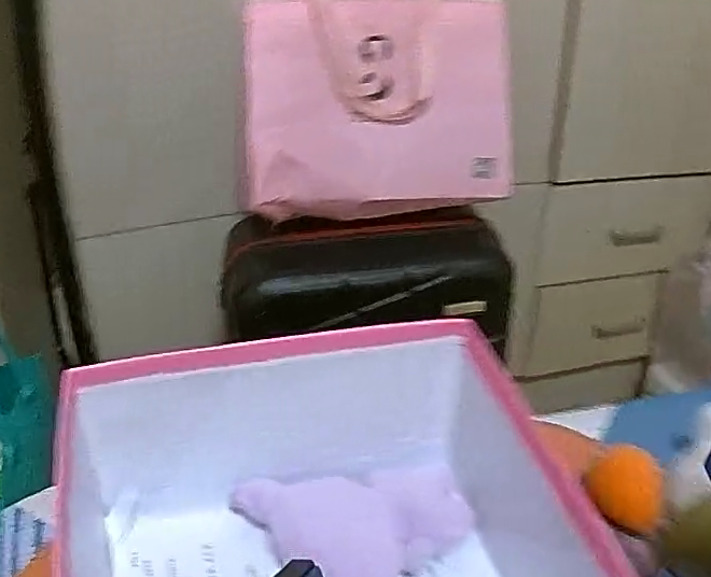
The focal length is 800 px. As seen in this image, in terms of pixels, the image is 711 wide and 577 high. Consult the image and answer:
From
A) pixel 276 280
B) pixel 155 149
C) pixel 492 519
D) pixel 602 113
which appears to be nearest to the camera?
pixel 492 519

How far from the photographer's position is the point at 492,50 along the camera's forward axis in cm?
95.5

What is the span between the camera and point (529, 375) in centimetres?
140.2

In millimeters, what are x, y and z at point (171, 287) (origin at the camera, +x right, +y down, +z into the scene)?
(-262, -5, 1128)

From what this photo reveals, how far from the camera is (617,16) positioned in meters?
1.08

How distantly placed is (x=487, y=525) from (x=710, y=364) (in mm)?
1026

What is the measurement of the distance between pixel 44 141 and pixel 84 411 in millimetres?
940

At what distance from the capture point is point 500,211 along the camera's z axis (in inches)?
47.56

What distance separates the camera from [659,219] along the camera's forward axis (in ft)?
4.24

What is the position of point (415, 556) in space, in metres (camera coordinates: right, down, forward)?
(0.028, 0.133, 0.385)

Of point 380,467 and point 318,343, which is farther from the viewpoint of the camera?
point 380,467

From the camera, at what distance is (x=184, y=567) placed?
1.308 ft

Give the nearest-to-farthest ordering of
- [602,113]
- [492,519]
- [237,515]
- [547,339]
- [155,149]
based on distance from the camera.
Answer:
[492,519]
[237,515]
[155,149]
[602,113]
[547,339]

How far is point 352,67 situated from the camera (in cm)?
93.6

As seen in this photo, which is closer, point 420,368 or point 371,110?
point 420,368

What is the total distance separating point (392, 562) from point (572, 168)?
0.94m

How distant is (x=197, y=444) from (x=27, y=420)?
67.0 cm

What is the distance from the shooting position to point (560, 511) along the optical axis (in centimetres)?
31.3

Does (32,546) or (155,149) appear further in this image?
(155,149)

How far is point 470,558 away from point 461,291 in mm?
588

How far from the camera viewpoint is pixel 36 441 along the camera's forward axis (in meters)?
0.98

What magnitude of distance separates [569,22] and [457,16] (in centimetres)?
21.8

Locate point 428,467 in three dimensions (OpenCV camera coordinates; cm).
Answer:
(4.0, 10.0, 44.2)
